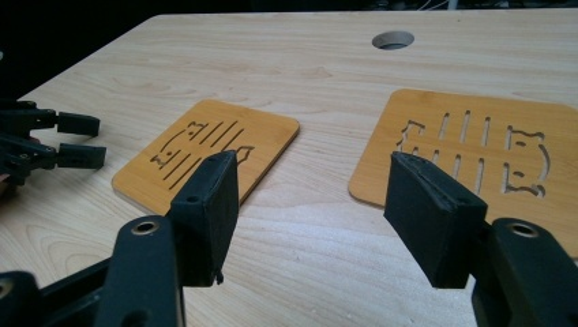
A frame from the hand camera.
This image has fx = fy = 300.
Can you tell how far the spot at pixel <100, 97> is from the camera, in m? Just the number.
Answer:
0.430
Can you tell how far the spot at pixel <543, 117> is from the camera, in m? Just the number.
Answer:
0.229
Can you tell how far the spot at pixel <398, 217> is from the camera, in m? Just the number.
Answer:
0.096
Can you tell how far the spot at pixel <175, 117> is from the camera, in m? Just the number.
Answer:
0.347
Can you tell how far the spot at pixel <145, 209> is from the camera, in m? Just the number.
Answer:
0.255
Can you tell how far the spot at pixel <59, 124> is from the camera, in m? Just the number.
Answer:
0.328
